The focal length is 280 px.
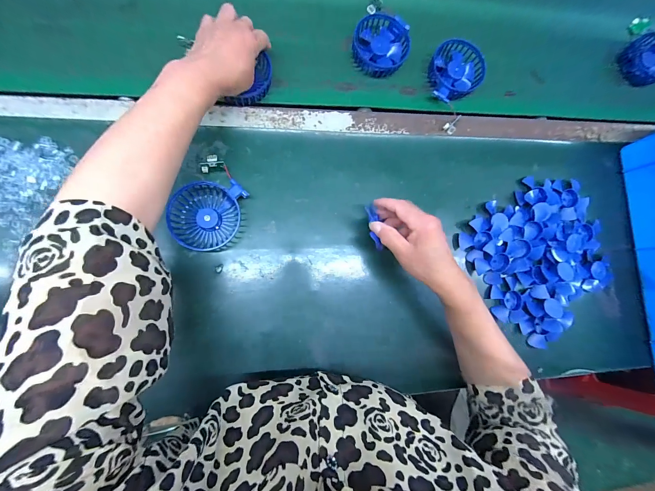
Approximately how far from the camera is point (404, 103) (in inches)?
17.81

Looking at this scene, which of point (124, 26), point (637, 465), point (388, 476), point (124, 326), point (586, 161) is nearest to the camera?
point (124, 326)

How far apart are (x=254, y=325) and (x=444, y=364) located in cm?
28.3

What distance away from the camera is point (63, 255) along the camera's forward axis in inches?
7.73

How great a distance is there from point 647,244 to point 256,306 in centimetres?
64.4

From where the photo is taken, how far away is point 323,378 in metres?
0.315

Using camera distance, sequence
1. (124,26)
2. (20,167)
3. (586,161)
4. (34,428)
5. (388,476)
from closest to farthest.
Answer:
1. (34,428)
2. (388,476)
3. (20,167)
4. (124,26)
5. (586,161)

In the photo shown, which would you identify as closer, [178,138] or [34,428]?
[34,428]

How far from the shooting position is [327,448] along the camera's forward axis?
23.9cm

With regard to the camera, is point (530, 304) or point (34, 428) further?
point (530, 304)

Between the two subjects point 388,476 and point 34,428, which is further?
point 388,476

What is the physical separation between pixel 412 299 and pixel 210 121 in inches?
15.60

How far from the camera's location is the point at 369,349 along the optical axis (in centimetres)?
40.7

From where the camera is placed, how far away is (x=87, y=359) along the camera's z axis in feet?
0.568

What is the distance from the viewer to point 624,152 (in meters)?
0.480

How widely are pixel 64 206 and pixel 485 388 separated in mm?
470

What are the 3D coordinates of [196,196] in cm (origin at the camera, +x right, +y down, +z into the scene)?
(-18.0, -6.7, 37.9)

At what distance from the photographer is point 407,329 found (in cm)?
41.8

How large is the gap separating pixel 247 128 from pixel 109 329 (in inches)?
12.45

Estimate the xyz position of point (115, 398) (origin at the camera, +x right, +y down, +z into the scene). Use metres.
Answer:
(-0.136, 0.098, 0.177)

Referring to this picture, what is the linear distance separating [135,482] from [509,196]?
0.555 metres

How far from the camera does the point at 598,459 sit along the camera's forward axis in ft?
3.873

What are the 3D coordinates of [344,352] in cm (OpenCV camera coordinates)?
(2.5, 15.4, 39.8)
